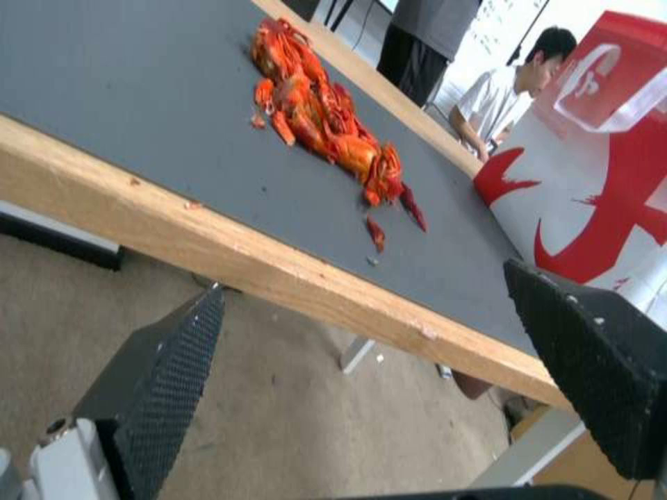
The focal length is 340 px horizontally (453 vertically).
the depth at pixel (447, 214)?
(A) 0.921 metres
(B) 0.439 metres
(B) 0.439 metres

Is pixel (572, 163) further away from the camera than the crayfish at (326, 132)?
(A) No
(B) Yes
(B) Yes

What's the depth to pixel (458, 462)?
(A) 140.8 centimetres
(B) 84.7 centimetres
(A) 140.8 centimetres

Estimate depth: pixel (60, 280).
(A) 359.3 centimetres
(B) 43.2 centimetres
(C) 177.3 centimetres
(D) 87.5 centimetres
(D) 87.5 centimetres

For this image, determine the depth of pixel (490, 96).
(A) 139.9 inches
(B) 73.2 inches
(B) 73.2 inches

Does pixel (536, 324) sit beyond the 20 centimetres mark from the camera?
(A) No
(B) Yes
(A) No

